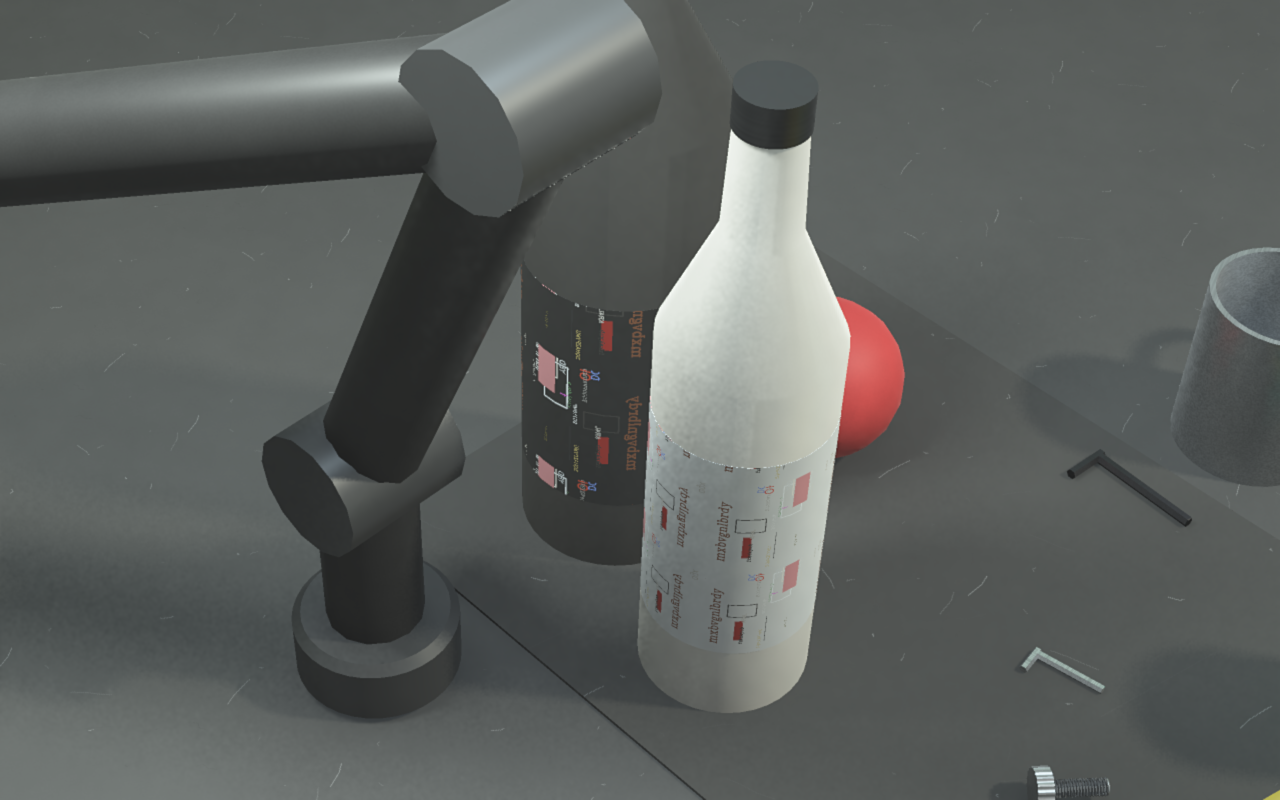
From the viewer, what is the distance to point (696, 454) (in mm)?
806

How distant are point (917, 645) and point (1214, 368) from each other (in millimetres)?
203

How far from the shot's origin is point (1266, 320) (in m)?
1.04

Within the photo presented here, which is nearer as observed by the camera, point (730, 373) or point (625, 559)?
point (730, 373)

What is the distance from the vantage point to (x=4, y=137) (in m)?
0.68

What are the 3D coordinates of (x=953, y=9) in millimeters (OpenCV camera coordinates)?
(199, -248, 1327)

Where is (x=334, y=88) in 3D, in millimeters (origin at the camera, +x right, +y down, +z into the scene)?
(-94, -95, 639)

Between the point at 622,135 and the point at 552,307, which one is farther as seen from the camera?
the point at 552,307

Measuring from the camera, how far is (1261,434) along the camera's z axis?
3.273 feet

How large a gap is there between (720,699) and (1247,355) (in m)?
0.30

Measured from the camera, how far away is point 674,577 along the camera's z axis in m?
0.86

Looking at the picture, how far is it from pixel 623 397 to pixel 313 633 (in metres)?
0.17

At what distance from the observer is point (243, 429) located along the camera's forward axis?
102.5 cm

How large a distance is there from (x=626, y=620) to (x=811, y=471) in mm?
161

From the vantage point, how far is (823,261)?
3.720ft

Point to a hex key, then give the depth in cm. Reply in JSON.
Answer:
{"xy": [1130, 482], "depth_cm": 101.2}

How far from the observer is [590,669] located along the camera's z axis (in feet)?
3.02

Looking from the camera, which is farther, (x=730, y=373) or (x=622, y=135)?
(x=730, y=373)
